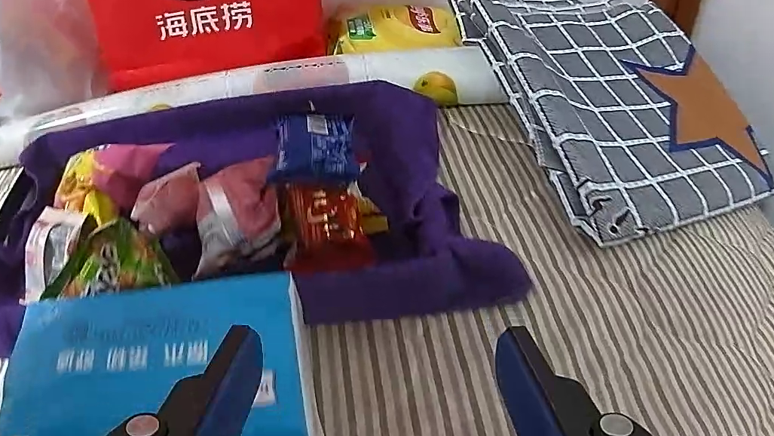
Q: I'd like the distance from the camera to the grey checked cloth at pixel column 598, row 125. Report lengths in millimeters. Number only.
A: 346
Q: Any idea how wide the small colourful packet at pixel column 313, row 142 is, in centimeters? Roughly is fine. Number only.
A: 4
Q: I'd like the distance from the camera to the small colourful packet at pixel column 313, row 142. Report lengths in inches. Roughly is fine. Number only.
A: 10
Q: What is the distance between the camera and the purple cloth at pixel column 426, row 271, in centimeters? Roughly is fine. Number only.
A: 25
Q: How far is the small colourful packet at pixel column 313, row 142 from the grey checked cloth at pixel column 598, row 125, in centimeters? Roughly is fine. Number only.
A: 24
